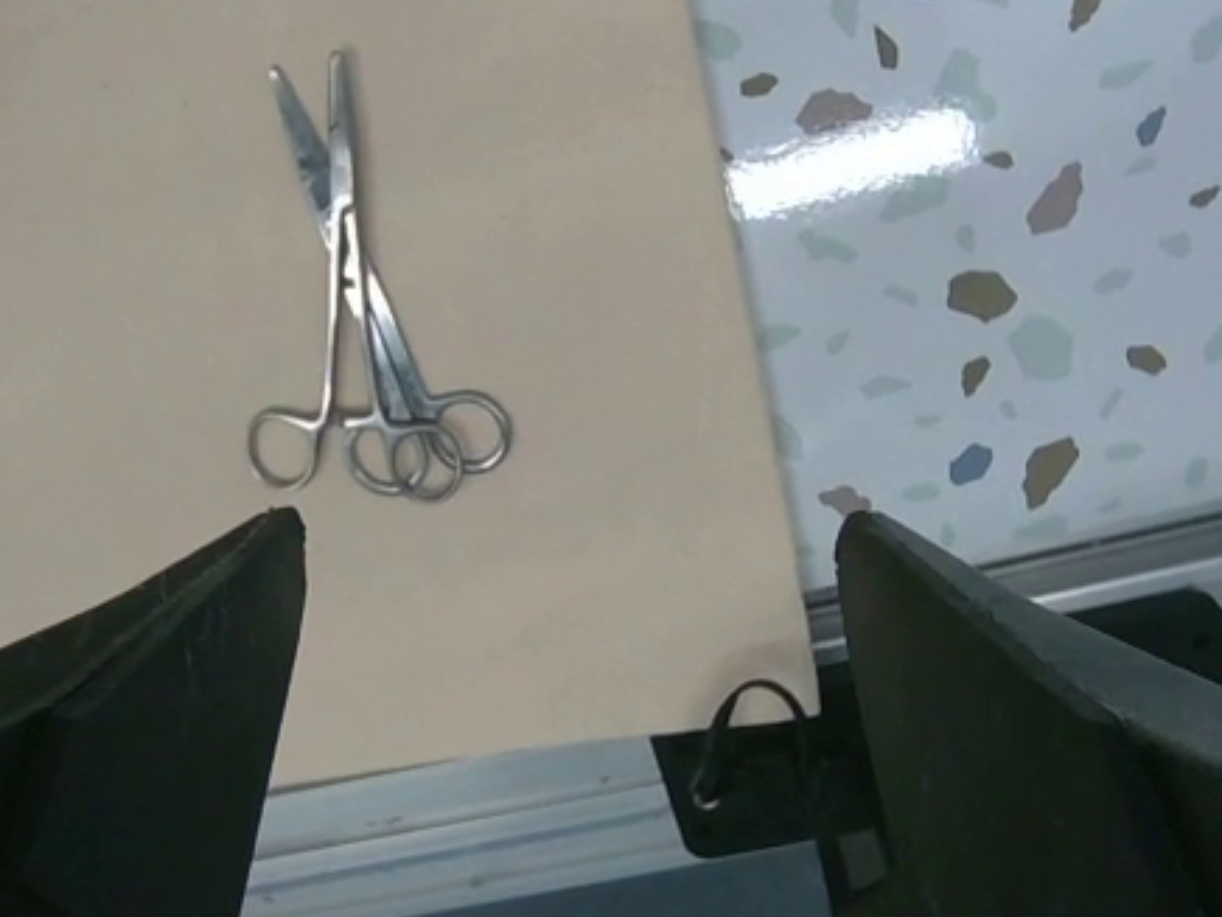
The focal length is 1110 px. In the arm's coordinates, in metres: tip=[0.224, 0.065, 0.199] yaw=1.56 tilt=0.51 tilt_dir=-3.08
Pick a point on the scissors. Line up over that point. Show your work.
Scissors: at (424, 452)
Going straight down, the gripper lands at: (602, 236)
Gap right in the image ≈ -0.057 m
Gap up in the image ≈ -0.071 m
Image right, in the arm's axes = (cos(yaw), sin(yaw)) = (cos(1.56), sin(1.56)) = (0.011, 1.000)
Image up, in the arm's axes = (-sin(yaw), cos(yaw)) = (-1.000, 0.011)
Move = gap right · image right + gap up · image up = -0.057 · (0.011, 1.000) + (-0.071) · (-1.000, 0.011) = (0.070, -0.058) m
Target = tip + move = (0.224, 0.065) + (0.070, -0.058) = (0.294, 0.007) m
Distance to move = √(0.070² + (-0.058)²) = 0.091 m
Lined up before moving (within 0.02 m)? 0.091 ≥ 0.02, so no
